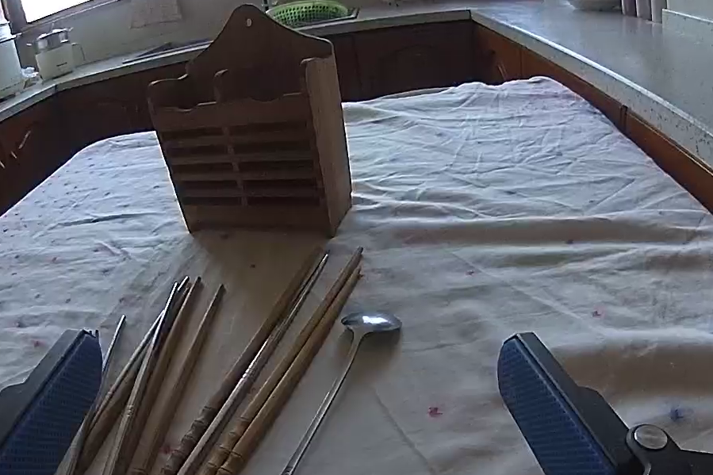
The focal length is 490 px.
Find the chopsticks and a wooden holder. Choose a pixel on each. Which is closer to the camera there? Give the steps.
Chopsticks: pixel (248, 424), depth ≈ 22.4 cm
Wooden holder: pixel (251, 142), depth ≈ 37.5 cm
Comparison: 22.4 < 37.5
Answer: chopsticks
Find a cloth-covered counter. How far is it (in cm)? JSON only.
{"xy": [563, 221], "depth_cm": 32.3}
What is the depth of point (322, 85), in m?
0.362
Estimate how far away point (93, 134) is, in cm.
163.9
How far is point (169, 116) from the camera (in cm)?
39.1
